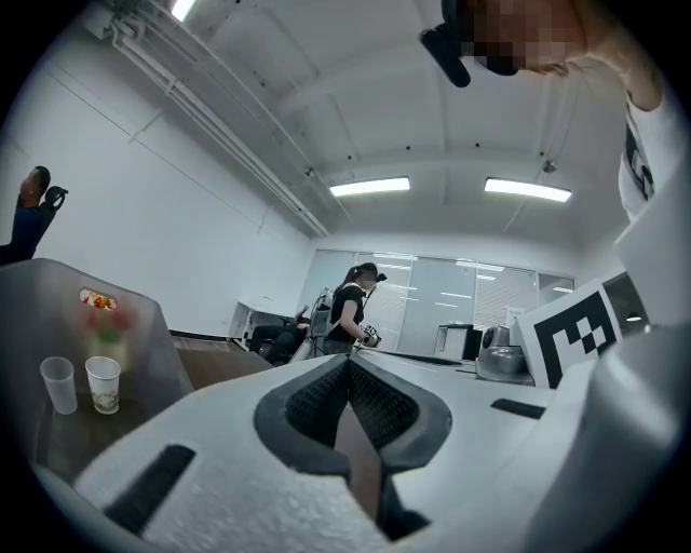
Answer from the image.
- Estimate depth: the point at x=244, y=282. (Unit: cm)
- ~260.1 centimetres
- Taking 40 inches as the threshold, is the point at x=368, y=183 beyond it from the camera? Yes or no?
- yes
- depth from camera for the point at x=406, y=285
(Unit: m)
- ~2.696 metres
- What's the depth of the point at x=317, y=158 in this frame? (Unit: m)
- ~2.824 metres
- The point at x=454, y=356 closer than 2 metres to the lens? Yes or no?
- yes
